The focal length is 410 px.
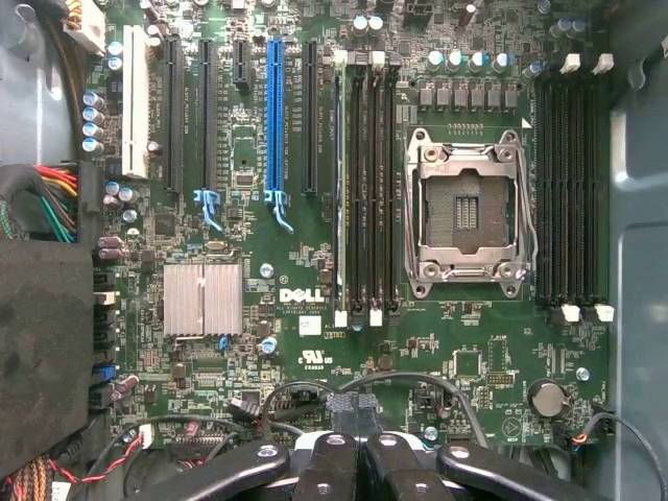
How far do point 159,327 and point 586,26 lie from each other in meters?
0.320

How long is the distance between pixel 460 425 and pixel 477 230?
12.0 centimetres

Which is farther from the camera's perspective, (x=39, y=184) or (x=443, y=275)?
(x=443, y=275)

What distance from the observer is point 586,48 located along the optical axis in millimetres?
254

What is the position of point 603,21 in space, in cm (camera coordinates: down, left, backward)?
(-14.7, -16.9, -25.4)

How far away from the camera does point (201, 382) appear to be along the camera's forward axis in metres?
0.248

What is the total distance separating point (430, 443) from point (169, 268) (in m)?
0.189

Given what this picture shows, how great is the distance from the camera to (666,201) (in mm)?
216

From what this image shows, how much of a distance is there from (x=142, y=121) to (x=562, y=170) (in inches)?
10.00

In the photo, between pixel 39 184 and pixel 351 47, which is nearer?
pixel 39 184

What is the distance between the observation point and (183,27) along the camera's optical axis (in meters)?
0.249

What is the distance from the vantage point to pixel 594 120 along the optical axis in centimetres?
25.2

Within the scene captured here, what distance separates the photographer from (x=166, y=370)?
0.247 m

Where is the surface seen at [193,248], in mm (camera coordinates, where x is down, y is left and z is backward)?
(-4, 84, -248)

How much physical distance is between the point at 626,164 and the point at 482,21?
125mm

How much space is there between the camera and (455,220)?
0.820 ft

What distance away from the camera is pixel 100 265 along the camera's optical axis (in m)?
0.245

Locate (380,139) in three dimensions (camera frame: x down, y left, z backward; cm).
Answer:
(-7.0, -2.9, -24.9)

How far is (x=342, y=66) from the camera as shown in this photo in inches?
8.98

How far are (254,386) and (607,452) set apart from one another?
22.3 centimetres

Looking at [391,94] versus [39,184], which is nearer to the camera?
[39,184]
